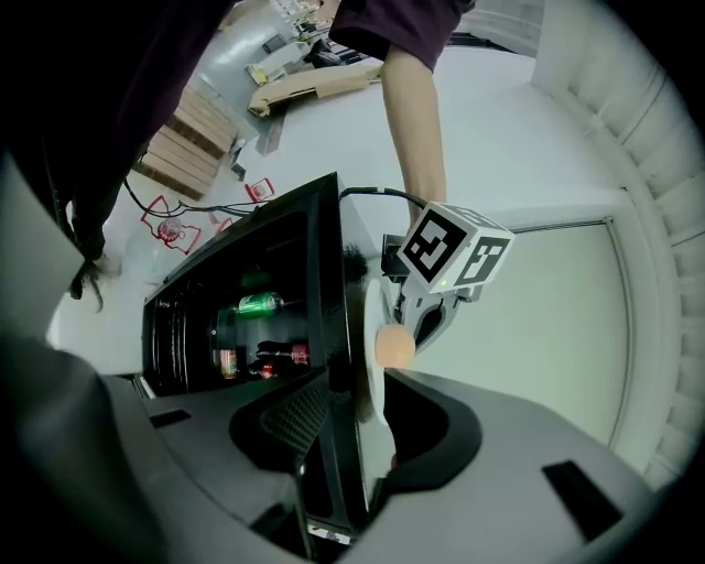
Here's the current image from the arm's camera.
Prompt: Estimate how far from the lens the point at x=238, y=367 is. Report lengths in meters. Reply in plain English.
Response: Depth: 0.486 m.

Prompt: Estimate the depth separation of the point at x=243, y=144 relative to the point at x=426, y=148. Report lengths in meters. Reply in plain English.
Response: The point at x=243, y=144 is farther by 0.946 m.

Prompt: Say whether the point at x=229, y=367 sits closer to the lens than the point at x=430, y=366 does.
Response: Yep

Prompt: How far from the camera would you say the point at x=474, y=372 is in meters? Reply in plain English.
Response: 0.656 m, roughly.

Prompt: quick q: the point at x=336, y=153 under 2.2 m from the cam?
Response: Yep

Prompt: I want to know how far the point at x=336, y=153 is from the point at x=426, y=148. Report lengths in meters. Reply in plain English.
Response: That's roughly 0.985 m.

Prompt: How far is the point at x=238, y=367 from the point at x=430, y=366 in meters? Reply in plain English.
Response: I get 0.834 m.

